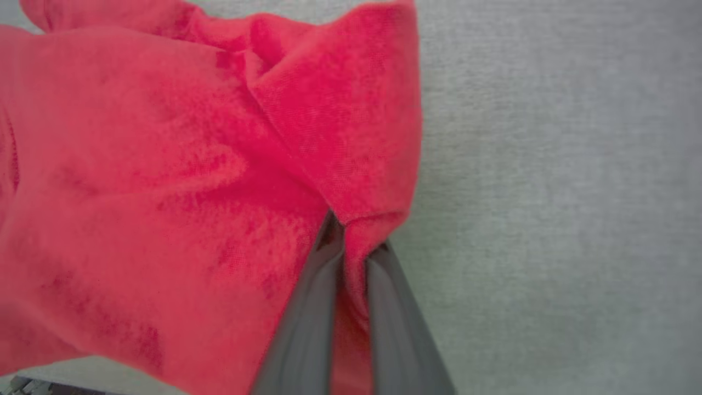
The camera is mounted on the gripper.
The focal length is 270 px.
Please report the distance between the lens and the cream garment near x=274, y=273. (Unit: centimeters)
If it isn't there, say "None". None
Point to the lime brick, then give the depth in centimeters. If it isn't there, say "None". None
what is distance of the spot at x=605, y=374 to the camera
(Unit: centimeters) 11.4
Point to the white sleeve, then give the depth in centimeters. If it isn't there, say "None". None
